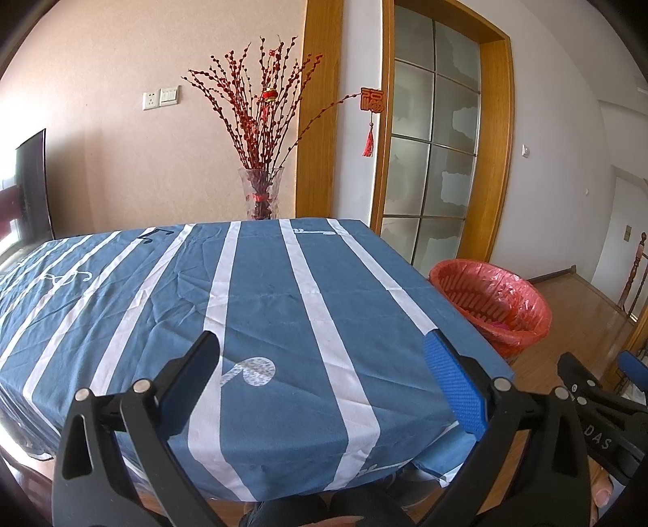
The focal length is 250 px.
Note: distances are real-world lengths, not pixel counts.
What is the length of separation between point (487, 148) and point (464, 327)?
5.510 feet

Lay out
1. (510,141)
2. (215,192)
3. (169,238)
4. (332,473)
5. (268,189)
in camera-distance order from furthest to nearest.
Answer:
(510,141), (215,192), (268,189), (169,238), (332,473)

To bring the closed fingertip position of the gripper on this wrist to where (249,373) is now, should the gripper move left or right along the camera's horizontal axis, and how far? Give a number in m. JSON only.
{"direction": "left", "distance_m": 0.071}

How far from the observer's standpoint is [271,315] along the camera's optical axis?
30.7cm

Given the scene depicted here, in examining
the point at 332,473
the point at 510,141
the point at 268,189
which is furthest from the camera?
the point at 510,141

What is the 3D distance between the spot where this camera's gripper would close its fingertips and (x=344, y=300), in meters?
0.220

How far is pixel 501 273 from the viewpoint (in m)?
0.485

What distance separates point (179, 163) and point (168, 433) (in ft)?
3.522

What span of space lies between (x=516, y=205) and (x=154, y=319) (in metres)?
2.080

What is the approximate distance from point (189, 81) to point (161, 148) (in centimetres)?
30.1

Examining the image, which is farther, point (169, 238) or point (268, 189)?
point (268, 189)

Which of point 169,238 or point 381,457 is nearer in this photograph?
point 381,457

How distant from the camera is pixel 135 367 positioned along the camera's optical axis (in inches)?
7.64

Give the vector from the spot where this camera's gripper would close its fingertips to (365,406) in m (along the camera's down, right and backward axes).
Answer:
(0.092, 0.039, -0.064)

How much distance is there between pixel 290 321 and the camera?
0.979 feet

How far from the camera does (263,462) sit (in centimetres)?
15.3

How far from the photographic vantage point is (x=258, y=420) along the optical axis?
0.575 feet

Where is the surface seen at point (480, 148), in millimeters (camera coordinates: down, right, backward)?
(-841, 1150, -1391)

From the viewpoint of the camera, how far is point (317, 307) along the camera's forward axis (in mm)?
328

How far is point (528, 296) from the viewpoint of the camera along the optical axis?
41.3cm

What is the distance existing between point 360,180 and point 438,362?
1.079m

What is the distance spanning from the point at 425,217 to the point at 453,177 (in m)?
0.370

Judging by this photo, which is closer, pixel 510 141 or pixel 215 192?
pixel 215 192

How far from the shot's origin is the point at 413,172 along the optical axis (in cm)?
142.9

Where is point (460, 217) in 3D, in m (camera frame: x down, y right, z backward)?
(-0.363, 1.055, -1.671)

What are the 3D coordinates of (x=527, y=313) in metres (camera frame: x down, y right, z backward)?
(0.107, 0.456, -0.404)

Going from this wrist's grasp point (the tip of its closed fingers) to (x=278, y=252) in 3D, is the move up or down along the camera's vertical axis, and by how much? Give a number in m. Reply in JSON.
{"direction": "up", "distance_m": 0.059}
